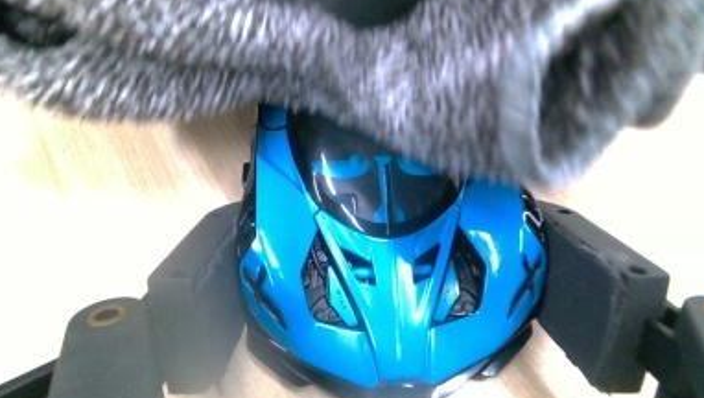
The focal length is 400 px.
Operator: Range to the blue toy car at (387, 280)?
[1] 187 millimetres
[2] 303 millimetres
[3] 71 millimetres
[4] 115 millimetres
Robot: [3]
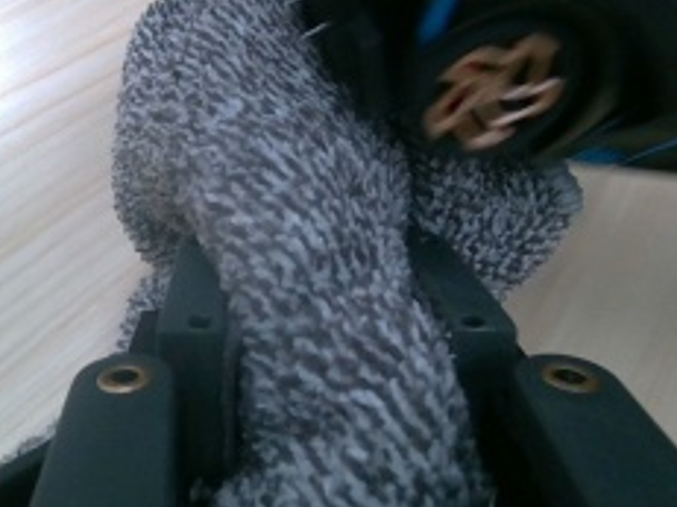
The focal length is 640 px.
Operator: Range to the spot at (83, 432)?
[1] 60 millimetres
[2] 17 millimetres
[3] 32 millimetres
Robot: [1]
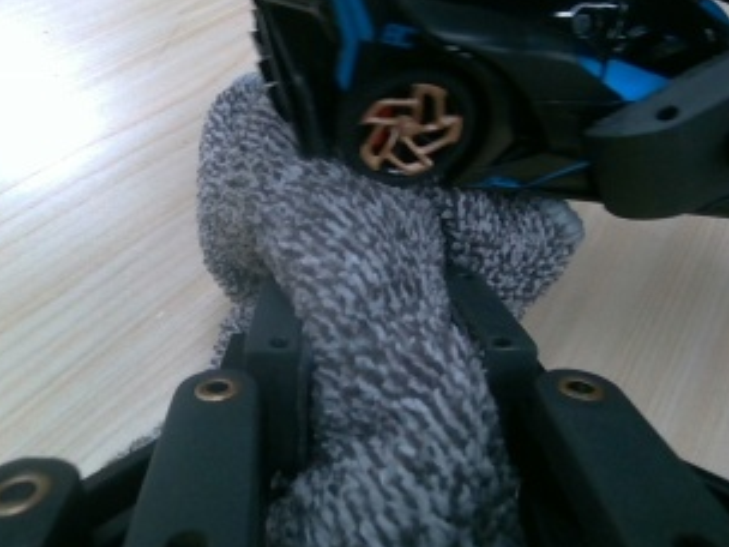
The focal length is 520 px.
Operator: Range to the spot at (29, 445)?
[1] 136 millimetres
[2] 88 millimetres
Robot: [1]
